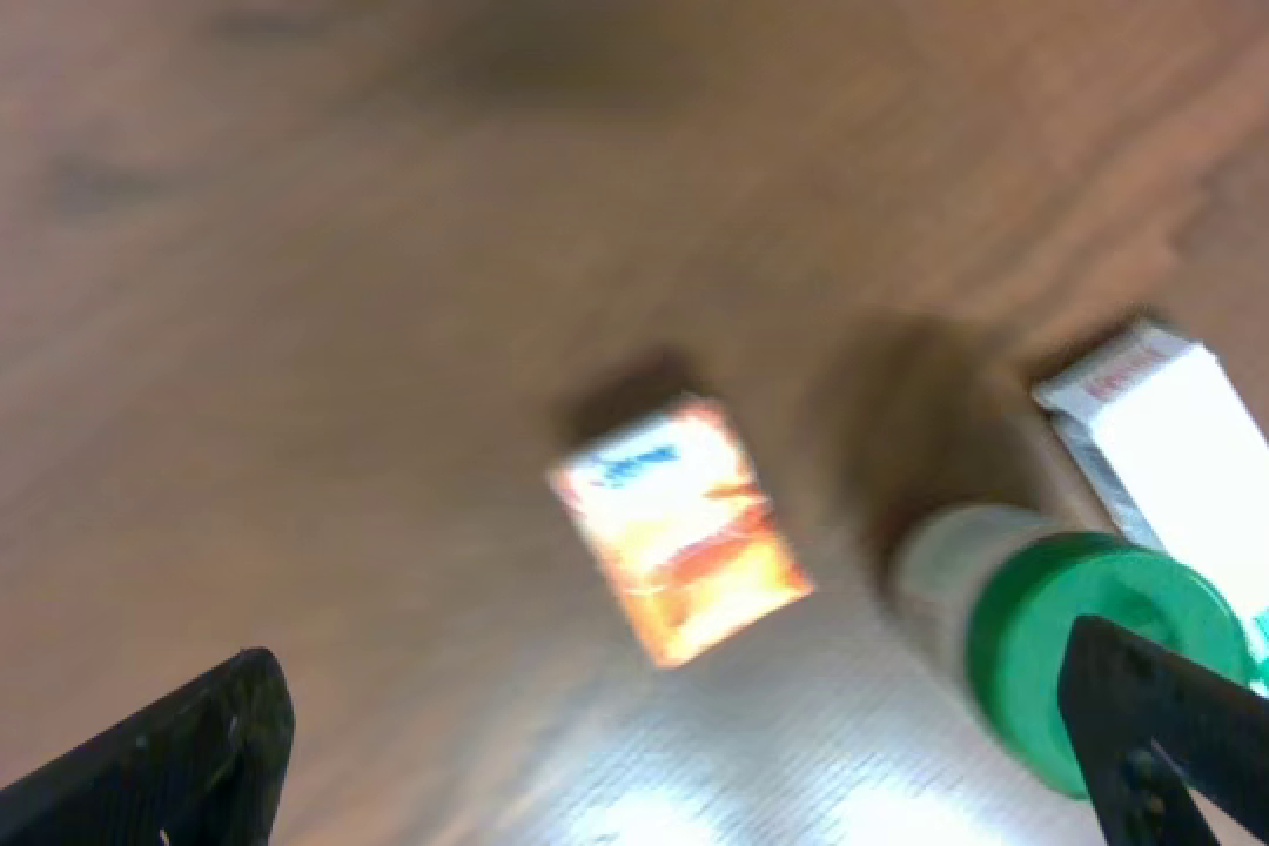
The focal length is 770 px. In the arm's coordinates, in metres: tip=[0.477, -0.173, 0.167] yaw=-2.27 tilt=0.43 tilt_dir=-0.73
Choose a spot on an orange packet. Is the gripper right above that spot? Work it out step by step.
Orange packet: at (666, 501)
Going straight down, the gripper lands at: (650, 530)
Error right in the image ≈ 0.005 m
Error up in the image ≈ 0.009 m
Image right, in the arm's axes = (cos(yaw), sin(yaw)) = (cos(-2.27), sin(-2.27)) = (-0.644, -0.765)
Image up, in the arm's axes = (-sin(yaw), cos(yaw)) = (0.765, -0.644)
Move = error right · image right + error up · image up = 0.005 · (-0.644, -0.765) + 0.009 · (0.765, -0.644) = (0.004, -0.010) m
Goal = tip + move = (0.477, -0.173) + (0.004, -0.010) = (0.481, -0.183) m
Distance to move = √(0.004² + (-0.010)²) = 0.011 m
Lined up (within 0.02 m)? 0.011 < 0.02, so yes
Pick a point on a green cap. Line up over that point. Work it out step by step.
Green cap: at (1077, 574)
Going straight down, the gripper lands at: (650, 530)
Error right in the image ≈ 0.108 m
Error up in the image ≈ -0.002 m
Image right, in the arm's axes = (cos(yaw), sin(yaw)) = (cos(-2.27), sin(-2.27)) = (-0.644, -0.765)
Image up, in the arm's axes = (-sin(yaw), cos(yaw)) = (0.765, -0.644)
Move = error right · image right + error up · image up = 0.108 · (-0.644, -0.765) + (-0.002) · (0.765, -0.644) = (-0.071, -0.081) m
Goal = tip + move = (0.477, -0.173) + (-0.071, -0.081) = (0.406, -0.254) m
Distance to move = √((-0.071)² + (-0.081)²) = 0.108 m
Lined up before moving (within 0.02 m)? 0.108 ≥ 0.02, so no
